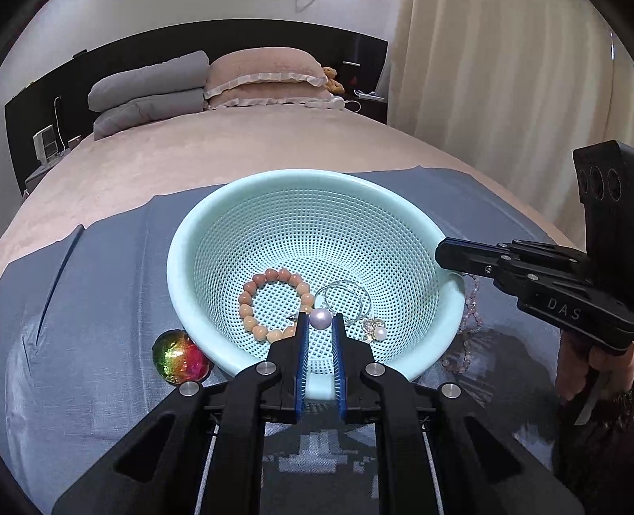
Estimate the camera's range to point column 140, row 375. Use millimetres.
About 143 millimetres.
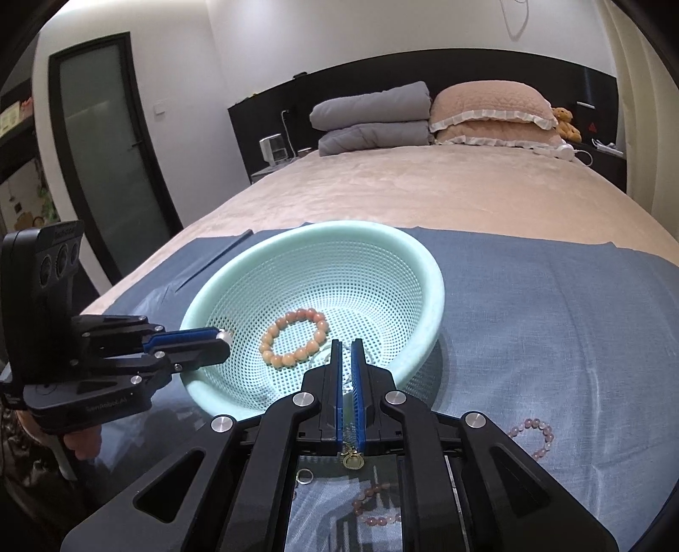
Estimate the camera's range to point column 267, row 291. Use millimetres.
About 274 millimetres.
